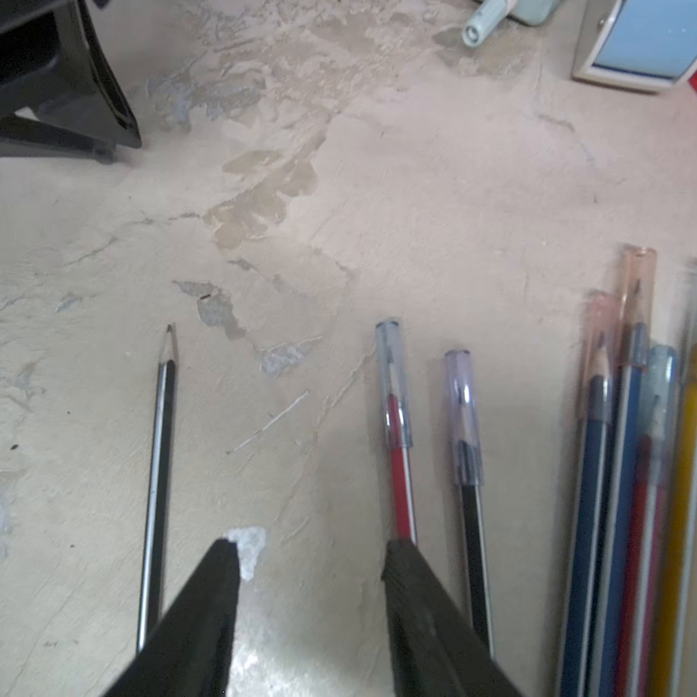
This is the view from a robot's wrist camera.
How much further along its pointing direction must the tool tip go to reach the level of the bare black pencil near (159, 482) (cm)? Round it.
About 6 cm along the axis.
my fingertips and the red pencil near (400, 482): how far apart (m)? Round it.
About 0.06 m from the red pencil near (400, 482).
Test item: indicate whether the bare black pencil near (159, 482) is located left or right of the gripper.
Left.
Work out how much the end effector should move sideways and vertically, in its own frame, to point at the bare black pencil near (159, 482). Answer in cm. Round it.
Shift 6 cm left and 3 cm down.
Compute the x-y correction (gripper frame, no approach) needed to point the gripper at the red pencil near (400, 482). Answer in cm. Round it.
Shift 3 cm right and 2 cm down.
